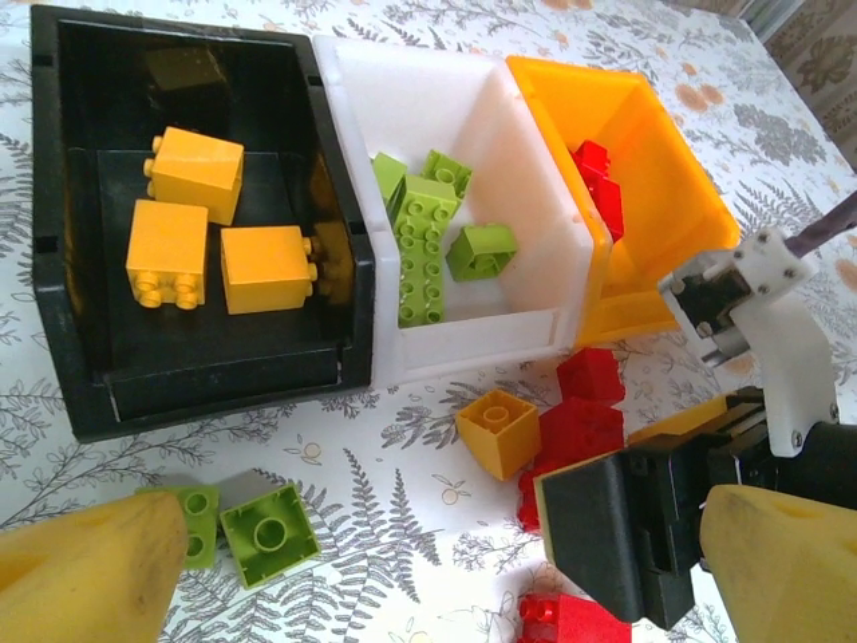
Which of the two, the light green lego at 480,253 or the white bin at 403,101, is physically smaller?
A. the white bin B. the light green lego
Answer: B
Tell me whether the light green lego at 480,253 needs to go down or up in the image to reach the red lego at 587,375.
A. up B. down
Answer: B
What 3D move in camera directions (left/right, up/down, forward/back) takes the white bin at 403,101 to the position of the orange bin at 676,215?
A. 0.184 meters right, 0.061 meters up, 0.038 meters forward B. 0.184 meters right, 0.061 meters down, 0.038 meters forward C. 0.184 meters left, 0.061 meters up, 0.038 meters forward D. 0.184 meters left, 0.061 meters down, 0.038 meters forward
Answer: B
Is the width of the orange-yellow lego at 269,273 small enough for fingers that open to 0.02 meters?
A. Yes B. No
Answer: B
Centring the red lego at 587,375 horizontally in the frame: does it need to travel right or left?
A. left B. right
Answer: A
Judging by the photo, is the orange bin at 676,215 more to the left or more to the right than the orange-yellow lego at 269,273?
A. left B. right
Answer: B
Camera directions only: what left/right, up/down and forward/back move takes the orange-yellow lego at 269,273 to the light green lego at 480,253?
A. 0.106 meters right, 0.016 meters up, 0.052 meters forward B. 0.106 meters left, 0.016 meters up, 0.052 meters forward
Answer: A
